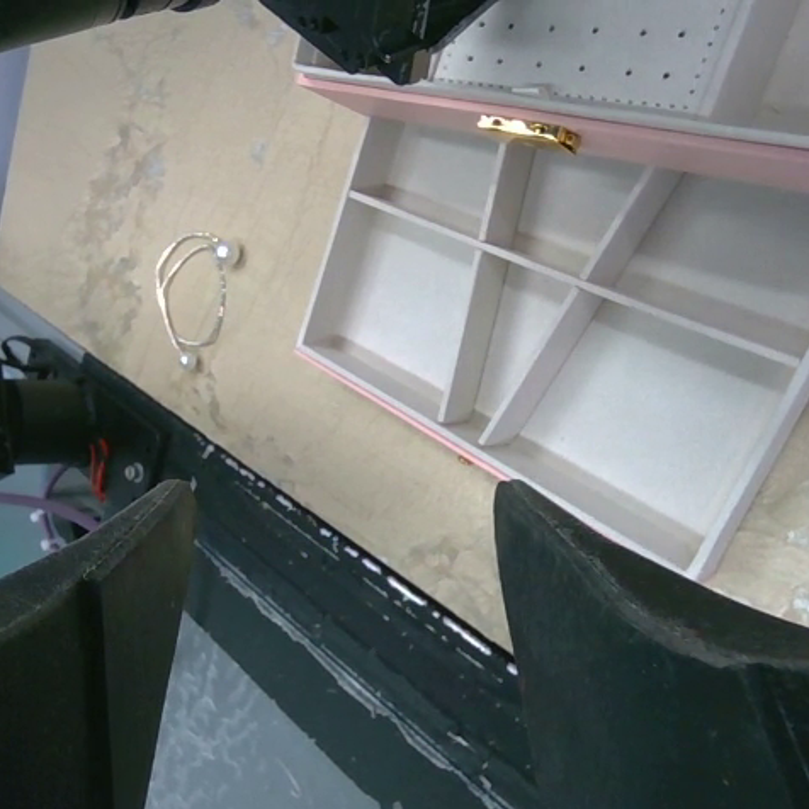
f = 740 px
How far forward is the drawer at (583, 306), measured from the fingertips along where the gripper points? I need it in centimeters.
Approx. 13.7 centimeters
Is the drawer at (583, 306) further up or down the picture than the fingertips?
Up
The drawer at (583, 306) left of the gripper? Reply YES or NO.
NO
